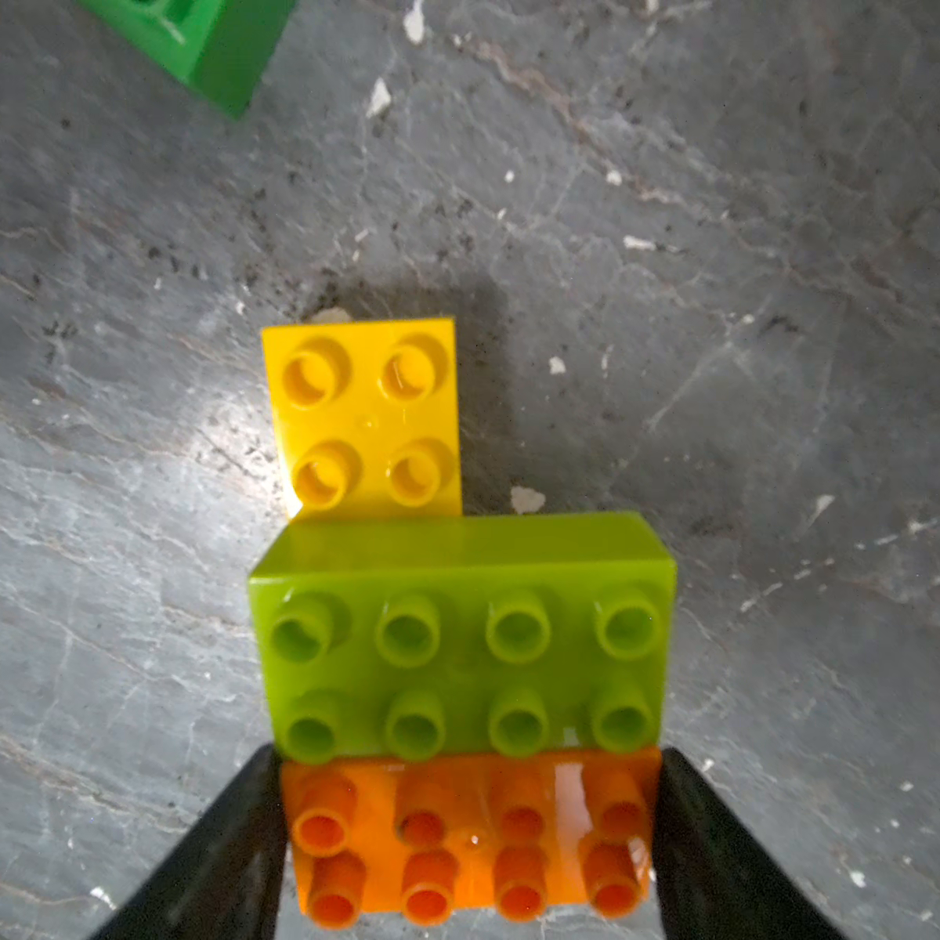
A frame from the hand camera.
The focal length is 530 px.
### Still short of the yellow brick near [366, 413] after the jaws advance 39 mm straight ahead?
no

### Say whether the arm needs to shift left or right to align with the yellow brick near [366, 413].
left

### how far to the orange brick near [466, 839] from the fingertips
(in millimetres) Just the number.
10

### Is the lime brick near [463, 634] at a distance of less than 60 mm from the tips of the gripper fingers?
yes

